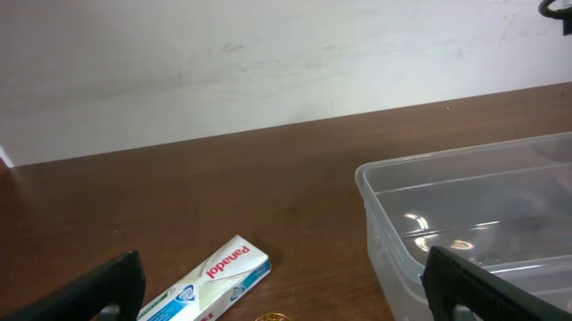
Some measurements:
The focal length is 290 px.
Question: How much approach distance remains between the fingertips and the box at (x=211, y=288)?
Answer: 4.3 inches.

Question: Relative to my fingertips, how far to the side is the box at (x=211, y=288)?
Answer: 2.6 inches to the left.

Question: How much do I need to move up or down, in my own frame, to center the gripper on the box at (x=211, y=288)?
Answer: 5.6 inches down.

